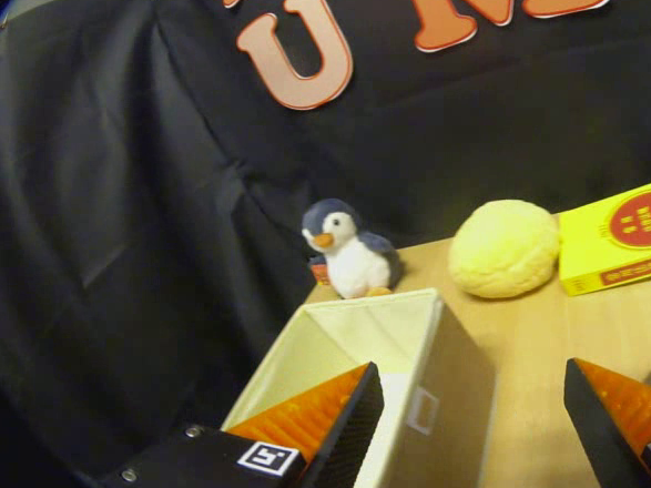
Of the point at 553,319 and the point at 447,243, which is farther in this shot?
the point at 447,243

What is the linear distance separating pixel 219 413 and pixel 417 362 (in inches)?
39.69

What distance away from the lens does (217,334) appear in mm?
1094

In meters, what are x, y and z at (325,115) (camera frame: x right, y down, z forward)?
(-0.017, -0.330, 0.797)

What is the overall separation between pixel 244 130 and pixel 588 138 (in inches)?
34.53

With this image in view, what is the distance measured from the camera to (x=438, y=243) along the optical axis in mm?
732

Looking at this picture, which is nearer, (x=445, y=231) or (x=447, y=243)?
(x=447, y=243)

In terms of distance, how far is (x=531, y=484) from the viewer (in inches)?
9.11

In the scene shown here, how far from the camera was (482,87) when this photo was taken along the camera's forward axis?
0.552 meters

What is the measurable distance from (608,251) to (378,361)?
0.342 meters

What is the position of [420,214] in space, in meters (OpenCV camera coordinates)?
(0.220, -0.078, 0.821)

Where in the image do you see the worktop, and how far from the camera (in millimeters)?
[638, 317], 300 millimeters

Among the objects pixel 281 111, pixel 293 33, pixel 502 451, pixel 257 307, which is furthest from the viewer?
pixel 257 307

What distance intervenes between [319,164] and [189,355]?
740 millimetres

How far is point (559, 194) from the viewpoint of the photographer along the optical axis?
1.929 feet

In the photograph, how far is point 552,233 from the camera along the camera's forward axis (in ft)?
1.355

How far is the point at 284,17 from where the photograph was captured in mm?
694

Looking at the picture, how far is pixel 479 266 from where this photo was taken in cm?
43.6
